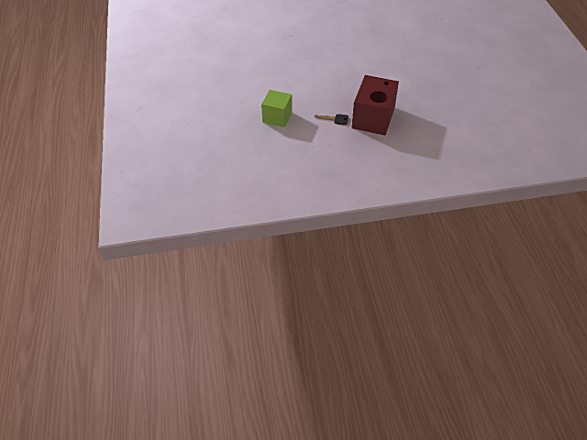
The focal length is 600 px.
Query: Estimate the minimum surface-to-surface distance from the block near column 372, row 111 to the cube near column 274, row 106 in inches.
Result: 4
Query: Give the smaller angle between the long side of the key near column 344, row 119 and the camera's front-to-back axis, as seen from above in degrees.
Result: 77
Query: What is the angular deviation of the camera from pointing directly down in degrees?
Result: 39
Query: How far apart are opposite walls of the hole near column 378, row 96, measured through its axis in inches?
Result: 1
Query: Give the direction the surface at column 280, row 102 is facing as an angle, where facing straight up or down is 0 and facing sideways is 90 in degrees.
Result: 0
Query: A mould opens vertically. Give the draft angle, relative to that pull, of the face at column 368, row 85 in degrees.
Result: 90
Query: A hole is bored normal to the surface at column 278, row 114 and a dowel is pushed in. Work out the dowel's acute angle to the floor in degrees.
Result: 0
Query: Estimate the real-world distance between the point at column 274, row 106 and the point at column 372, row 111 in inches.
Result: 6
